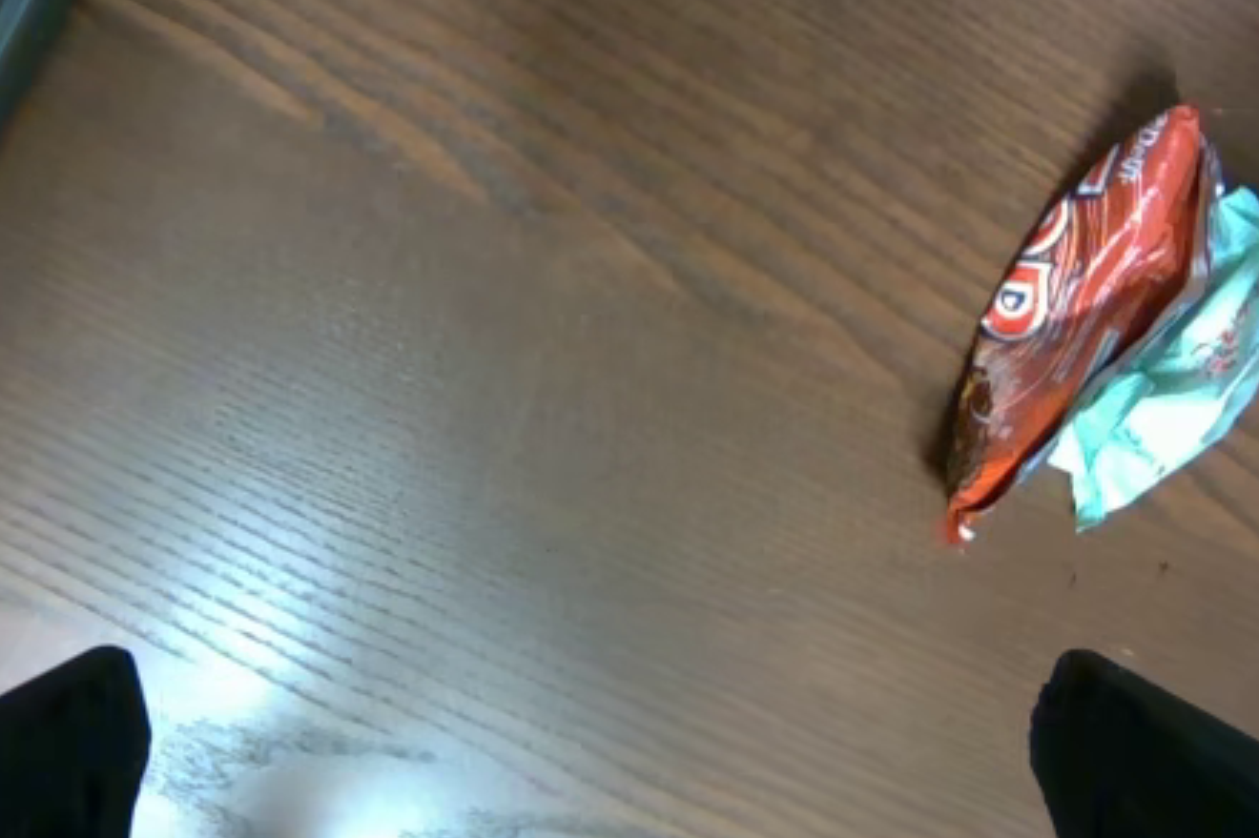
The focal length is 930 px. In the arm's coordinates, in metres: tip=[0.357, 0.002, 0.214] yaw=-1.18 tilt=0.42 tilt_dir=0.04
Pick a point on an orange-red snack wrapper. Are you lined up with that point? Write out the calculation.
Orange-red snack wrapper: pixel (1105, 273)
Going straight down, the gripper lands at: (484, 430)
Error right in the picture: about 0.207 m
Error up in the picture: about 0.055 m
Picture right, in the arm's axes = (cos(yaw), sin(yaw)) = (cos(-1.18), sin(-1.18)) = (0.381, -0.925)
Picture up, in the arm's axes = (-sin(yaw), cos(yaw)) = (0.925, 0.381)
Move = error right * picture right + error up * picture up = 0.207 * (0.381, -0.925) + 0.055 * (0.925, 0.381) = (0.130, -0.171) m
Target = tip + move = (0.357, 0.002) + (0.130, -0.171) = (0.487, -0.169) m
Distance to move = sqrt(0.130^2 + (-0.171)^2) = 0.215 m
Lined up (within 0.02 m)? 0.215 >= 0.02, so no
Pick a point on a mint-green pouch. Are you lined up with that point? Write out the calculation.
Mint-green pouch: pixel (1157, 410)
Going straight down, the gripper lands at: (484, 430)
Error right in the picture: about 0.216 m
Error up in the picture: about 0.010 m
Picture right, in the arm's axes = (cos(yaw), sin(yaw)) = (cos(-1.18), sin(-1.18)) = (0.381, -0.925)
Picture up, in the arm's axes = (-sin(yaw), cos(yaw)) = (0.925, 0.381)
Move = error right * picture right + error up * picture up = 0.216 * (0.381, -0.925) + 0.010 * (0.925, 0.381) = (0.092, -0.196) m
Target = tip + move = (0.357, 0.002) + (0.092, -0.196) = (0.449, -0.194) m
Distance to move = sqrt(0.092^2 + (-0.196)^2) = 0.217 m
Lined up (within 0.02 m)? 0.217 >= 0.02, so no
